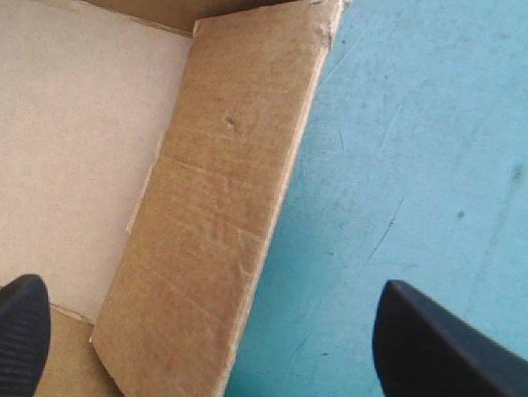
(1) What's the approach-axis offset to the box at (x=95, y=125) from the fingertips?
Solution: 187 mm
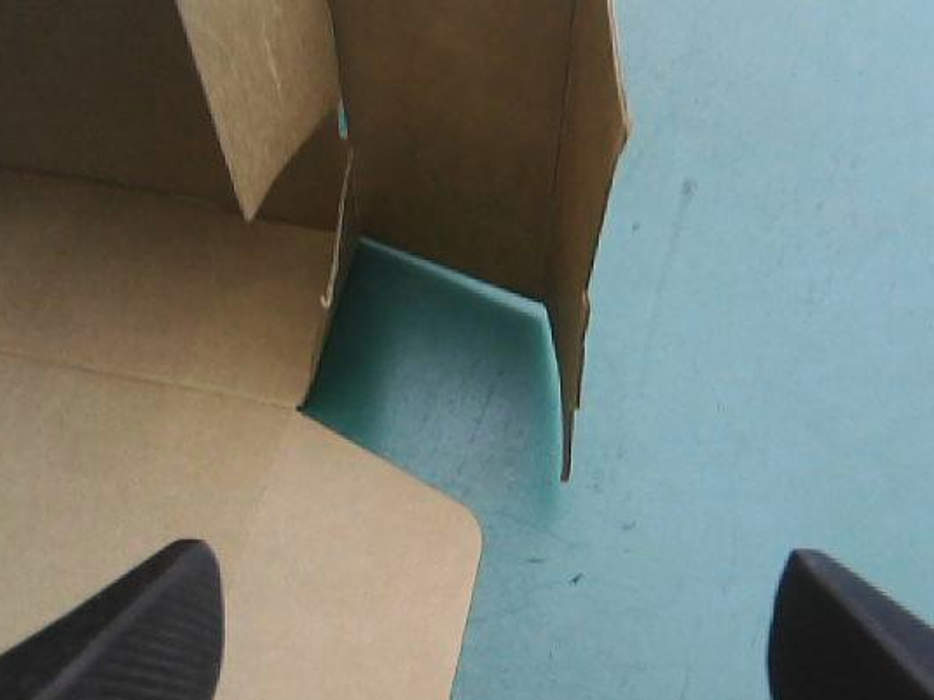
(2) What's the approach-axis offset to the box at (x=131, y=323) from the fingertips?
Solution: 291 mm
